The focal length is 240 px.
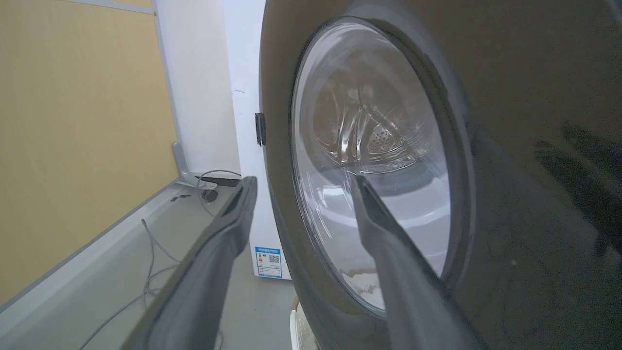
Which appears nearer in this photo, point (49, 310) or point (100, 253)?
point (49, 310)

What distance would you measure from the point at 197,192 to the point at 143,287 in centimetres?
54.0

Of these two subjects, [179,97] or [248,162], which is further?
[179,97]

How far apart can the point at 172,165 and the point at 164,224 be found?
284 millimetres

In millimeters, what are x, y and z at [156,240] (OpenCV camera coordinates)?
(-566, 265, 869)

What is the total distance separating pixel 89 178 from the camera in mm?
734

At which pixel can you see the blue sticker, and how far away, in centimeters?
[269, 261], 64.4 centimeters

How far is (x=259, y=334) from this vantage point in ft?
1.854

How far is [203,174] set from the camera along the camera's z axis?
3.871 ft

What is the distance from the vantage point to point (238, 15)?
1.325 feet

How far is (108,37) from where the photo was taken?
28.64 inches

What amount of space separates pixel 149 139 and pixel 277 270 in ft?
2.443

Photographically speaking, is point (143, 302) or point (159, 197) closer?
point (143, 302)

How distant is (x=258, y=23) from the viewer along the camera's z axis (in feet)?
1.304

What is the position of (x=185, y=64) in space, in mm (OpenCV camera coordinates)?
(-510, -433, 968)

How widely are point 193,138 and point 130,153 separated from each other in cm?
28.5

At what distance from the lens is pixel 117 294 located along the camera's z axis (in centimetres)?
66.5

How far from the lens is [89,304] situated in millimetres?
632
